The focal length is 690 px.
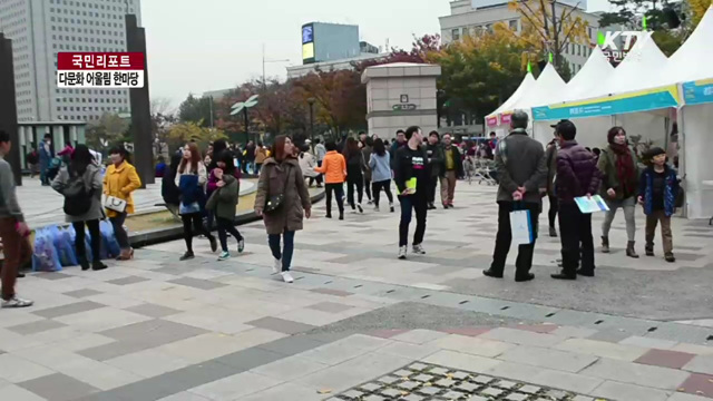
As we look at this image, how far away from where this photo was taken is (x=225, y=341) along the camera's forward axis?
5648 millimetres

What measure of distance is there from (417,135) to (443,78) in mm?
45785

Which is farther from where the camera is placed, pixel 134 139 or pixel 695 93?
pixel 134 139

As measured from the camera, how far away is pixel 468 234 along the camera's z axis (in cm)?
1122

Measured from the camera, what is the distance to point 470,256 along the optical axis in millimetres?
9188

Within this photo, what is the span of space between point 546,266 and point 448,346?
345cm

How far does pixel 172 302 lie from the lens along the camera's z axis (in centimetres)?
714

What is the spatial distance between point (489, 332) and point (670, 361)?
139 cm

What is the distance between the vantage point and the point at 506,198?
751 cm

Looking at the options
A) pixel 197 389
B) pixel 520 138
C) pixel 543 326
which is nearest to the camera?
pixel 197 389

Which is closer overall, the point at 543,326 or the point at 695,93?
the point at 543,326

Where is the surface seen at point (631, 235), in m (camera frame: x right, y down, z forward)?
(3.49, 0.45, 8.84)

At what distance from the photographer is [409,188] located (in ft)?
29.3

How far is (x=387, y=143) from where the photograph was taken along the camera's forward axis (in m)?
22.7

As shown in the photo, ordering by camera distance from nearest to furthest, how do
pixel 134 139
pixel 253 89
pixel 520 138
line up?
pixel 520 138
pixel 134 139
pixel 253 89

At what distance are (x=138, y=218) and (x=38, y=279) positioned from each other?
4813 mm

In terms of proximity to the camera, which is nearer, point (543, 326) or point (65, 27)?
point (543, 326)

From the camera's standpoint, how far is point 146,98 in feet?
77.7

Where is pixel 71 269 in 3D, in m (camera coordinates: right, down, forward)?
(-3.86, 0.93, 9.43)

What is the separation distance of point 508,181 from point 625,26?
5772 centimetres

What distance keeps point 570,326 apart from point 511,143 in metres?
2.38

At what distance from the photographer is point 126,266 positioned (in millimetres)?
9508

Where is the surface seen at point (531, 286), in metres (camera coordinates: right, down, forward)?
(1.84, 0.90, 7.28)
